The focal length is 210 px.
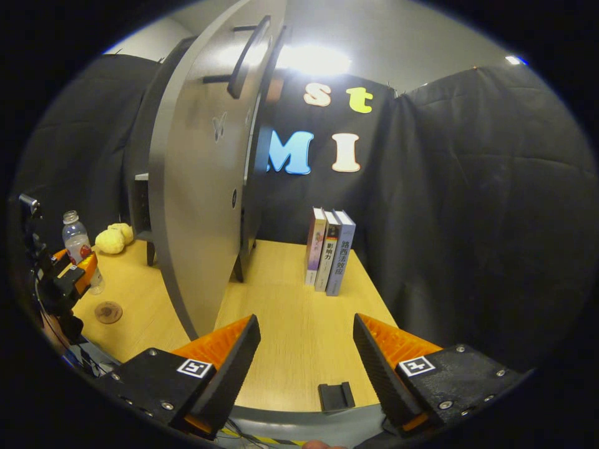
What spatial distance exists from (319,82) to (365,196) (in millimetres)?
963

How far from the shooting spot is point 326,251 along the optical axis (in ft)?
1.639

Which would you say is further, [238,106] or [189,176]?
[238,106]

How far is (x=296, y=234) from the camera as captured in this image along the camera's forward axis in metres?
0.993

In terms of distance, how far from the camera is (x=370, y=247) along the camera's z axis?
1.003m

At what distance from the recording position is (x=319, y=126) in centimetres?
99.9

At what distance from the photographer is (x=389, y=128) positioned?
3.375 feet

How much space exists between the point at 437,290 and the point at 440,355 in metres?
0.827

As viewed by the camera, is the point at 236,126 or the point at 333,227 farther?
the point at 333,227

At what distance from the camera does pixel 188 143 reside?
12.9cm

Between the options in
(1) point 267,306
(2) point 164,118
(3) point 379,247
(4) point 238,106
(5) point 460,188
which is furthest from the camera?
(3) point 379,247

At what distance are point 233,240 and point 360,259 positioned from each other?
0.819 metres

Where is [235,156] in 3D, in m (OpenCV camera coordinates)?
(-0.110, -0.131, 0.311)

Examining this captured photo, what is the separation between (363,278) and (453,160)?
701mm

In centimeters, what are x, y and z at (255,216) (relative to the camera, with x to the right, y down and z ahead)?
(-13.6, -2.8, 60.8)

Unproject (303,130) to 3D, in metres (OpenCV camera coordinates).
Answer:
(0.019, -0.583, 0.980)

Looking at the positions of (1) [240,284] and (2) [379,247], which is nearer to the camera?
(1) [240,284]

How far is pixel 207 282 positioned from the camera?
229mm

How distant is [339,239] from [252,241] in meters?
0.270

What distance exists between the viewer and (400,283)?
0.824m

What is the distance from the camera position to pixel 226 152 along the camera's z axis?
0.814 feet

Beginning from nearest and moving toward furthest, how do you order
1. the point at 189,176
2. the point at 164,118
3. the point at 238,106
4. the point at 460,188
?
1. the point at 164,118
2. the point at 189,176
3. the point at 238,106
4. the point at 460,188

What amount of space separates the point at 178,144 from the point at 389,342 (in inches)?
8.05
